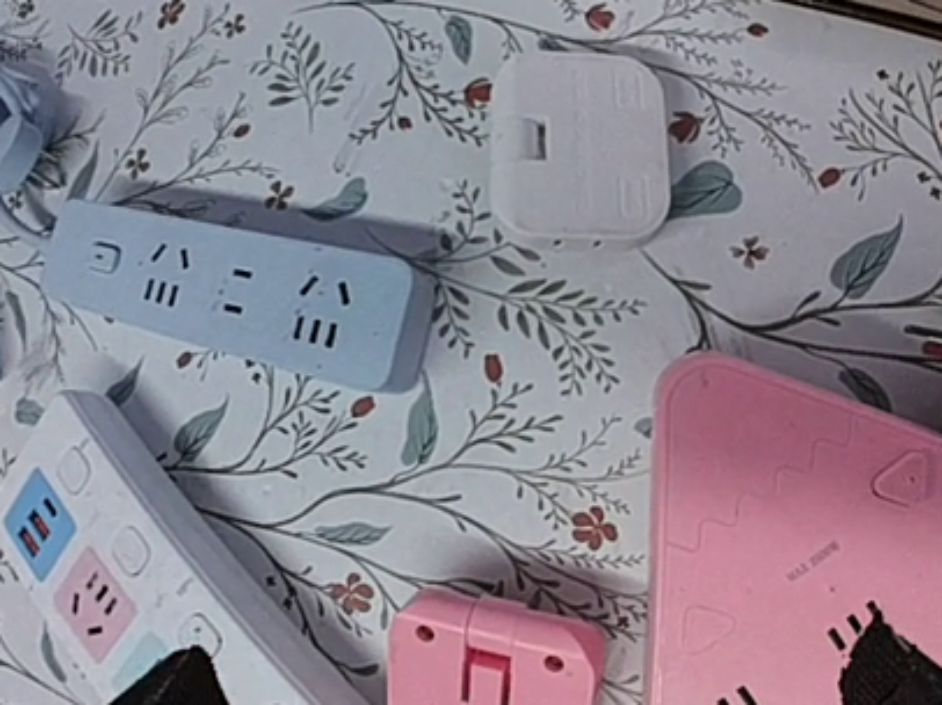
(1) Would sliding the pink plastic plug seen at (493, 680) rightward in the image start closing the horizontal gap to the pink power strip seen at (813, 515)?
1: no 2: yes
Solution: 2
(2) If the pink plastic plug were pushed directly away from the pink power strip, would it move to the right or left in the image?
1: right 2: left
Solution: 2
